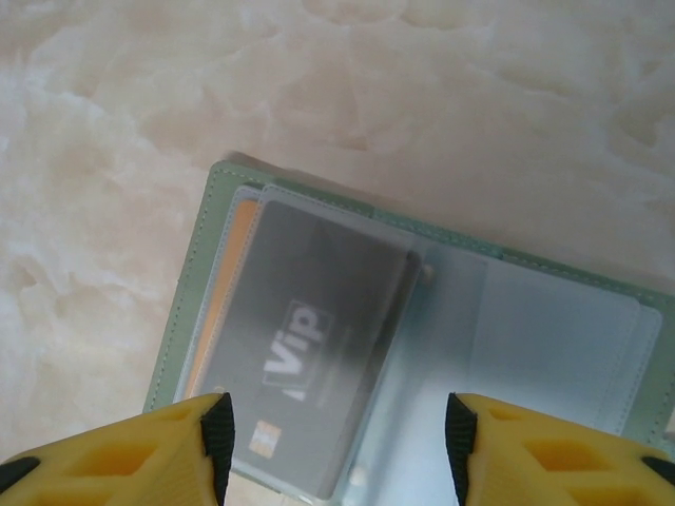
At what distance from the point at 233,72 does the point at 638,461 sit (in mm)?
154

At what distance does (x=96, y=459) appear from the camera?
6.8cm

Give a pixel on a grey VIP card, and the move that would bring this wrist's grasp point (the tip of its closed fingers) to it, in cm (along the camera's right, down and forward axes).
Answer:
(316,348), offset (-0.7, -0.6, 4.2)

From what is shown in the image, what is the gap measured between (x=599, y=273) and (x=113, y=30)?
192mm

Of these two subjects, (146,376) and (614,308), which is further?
(146,376)

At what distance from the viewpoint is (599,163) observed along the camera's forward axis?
0.411 ft

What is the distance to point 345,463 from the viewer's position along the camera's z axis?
13.4 cm

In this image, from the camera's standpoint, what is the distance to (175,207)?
0.505 feet

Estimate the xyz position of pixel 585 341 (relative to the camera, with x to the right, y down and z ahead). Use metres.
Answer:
(0.072, 0.024, 0.119)

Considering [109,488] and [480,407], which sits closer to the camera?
[109,488]

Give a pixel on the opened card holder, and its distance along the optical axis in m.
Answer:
[190,306], 0.154 m

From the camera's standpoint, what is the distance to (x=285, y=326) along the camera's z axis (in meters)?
0.14

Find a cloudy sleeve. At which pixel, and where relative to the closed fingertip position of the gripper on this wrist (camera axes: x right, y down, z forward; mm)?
(548, 337), offset (62, -12, 28)

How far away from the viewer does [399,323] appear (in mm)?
130

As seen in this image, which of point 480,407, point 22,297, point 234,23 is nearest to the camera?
point 480,407

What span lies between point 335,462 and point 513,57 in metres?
0.14

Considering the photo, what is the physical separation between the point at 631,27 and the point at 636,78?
0.049 feet

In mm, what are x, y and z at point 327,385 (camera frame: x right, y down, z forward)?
(-3, 41, 134)

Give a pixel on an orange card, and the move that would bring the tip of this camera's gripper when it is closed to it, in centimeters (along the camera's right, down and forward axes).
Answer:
(225, 270), offset (-4.0, -3.1, 5.1)

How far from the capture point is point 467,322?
0.414 ft

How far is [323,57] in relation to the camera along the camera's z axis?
0.463ft
